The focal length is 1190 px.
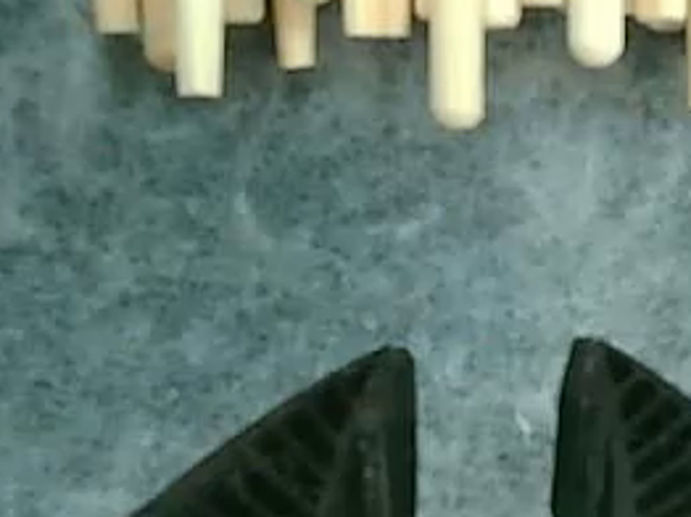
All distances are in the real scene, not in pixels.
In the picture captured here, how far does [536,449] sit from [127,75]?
0.200 feet

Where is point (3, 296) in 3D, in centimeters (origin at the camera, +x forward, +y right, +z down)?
(13.3, -3.6, 0.4)

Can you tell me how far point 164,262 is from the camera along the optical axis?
0.434 feet

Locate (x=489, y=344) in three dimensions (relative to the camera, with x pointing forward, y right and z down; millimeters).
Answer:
(133, 16, 10)

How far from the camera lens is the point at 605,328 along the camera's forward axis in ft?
0.44

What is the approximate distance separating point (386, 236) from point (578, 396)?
3.0cm

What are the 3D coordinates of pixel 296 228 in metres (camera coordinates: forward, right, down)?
(0.131, -0.005, -0.003)

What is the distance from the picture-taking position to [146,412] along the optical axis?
0.13 metres

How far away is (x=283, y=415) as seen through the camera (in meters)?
0.11

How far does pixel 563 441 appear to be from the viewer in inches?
4.75

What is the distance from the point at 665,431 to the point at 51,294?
6.6 centimetres

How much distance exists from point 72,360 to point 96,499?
0.01 m

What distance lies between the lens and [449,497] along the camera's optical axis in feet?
0.45

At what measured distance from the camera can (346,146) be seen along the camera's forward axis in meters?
0.13

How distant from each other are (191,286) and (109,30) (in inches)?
1.12

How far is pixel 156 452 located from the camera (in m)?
0.14

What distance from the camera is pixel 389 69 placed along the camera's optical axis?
0.13 m
